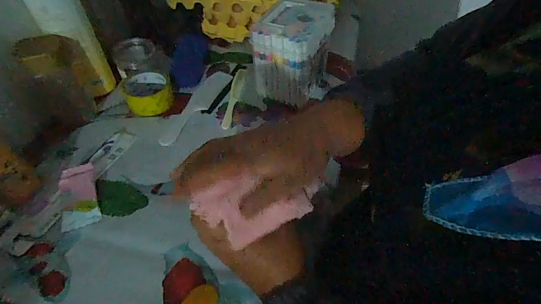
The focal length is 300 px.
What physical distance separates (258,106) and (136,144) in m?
0.243

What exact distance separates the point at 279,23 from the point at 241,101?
16.9 centimetres

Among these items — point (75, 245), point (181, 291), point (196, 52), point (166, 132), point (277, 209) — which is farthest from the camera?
point (196, 52)

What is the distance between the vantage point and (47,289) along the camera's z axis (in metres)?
0.378

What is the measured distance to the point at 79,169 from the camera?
1.570ft

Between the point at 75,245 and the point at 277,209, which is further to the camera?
the point at 75,245

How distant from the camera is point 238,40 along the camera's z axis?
77.0cm

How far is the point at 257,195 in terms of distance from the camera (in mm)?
263

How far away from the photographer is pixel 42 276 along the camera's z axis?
38.9cm

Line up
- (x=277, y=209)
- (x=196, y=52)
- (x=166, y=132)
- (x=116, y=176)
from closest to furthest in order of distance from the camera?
(x=277, y=209) < (x=116, y=176) < (x=166, y=132) < (x=196, y=52)

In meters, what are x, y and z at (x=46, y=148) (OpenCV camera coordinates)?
(-0.381, -0.005, 0.518)

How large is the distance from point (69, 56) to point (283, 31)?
1.256 feet

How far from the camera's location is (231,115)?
59.3 centimetres

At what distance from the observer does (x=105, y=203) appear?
0.453 metres

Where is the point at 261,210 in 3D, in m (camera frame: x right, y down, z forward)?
(-0.008, 0.051, 0.260)

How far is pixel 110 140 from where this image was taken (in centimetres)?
53.5

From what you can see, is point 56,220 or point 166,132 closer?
point 56,220

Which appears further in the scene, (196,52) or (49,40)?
(196,52)

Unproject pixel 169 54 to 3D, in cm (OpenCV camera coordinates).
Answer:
(-23.1, -22.2, 69.4)

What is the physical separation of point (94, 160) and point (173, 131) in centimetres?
13.5

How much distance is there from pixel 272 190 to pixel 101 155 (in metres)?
0.379

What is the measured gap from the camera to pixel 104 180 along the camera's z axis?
1.583 feet

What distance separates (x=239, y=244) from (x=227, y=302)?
137mm
